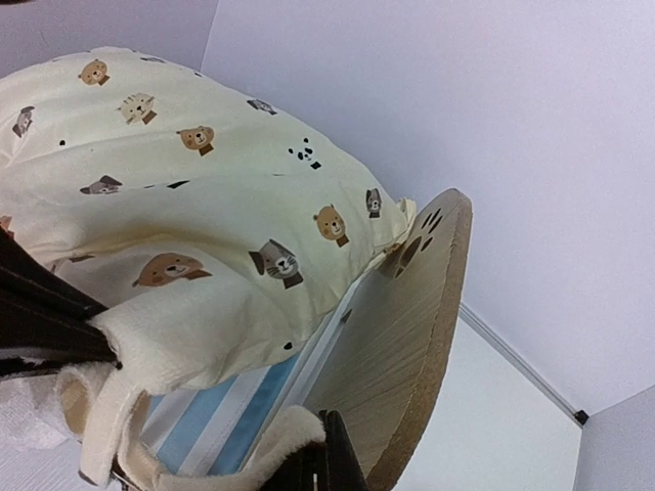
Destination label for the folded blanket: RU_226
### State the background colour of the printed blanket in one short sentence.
The printed blanket has a cream background.

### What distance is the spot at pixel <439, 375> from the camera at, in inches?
5.9 inches

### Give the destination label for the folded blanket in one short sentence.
The destination label for the folded blanket is RU_226.

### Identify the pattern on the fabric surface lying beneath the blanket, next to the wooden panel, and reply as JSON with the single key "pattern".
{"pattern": "stripes"}

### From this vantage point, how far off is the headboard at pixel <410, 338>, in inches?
7.4 inches

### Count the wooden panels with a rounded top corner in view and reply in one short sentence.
There is one wooden panel with a rounded top corner.

